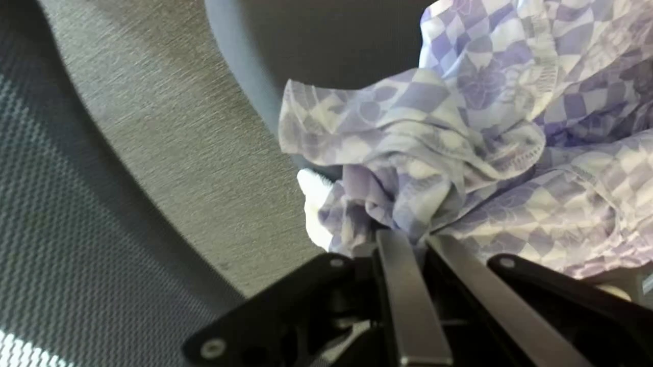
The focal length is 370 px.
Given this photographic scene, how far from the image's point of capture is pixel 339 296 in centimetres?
11.6

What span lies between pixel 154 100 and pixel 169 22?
0.262 metres

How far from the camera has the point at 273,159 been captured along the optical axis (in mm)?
1253

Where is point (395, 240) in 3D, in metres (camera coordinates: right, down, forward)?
(0.024, 0.020, 0.137)

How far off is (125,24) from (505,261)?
4.051ft

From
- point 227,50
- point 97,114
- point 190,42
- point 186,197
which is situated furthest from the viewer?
point 186,197

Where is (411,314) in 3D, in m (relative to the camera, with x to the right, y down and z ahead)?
(0.020, 0.030, 0.088)

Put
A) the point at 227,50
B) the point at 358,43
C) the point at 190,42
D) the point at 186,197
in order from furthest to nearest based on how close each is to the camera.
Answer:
1. the point at 186,197
2. the point at 190,42
3. the point at 227,50
4. the point at 358,43

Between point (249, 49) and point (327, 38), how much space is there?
0.062m

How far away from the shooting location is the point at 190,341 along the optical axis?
0.275 feet

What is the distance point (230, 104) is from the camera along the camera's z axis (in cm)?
116.2

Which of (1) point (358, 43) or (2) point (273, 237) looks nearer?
(1) point (358, 43)

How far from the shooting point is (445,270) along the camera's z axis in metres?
0.117

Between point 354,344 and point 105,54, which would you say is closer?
point 354,344

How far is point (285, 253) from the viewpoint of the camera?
4.848 ft

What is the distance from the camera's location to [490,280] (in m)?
0.104

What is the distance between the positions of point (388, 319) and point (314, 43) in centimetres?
23.1

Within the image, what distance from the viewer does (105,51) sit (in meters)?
1.122

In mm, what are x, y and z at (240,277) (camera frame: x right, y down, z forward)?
(-380, 398, 1612)

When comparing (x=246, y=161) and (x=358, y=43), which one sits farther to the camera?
(x=246, y=161)

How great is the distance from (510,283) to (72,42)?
1.380 m

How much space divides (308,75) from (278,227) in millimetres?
1165

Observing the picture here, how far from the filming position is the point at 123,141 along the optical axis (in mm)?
1305
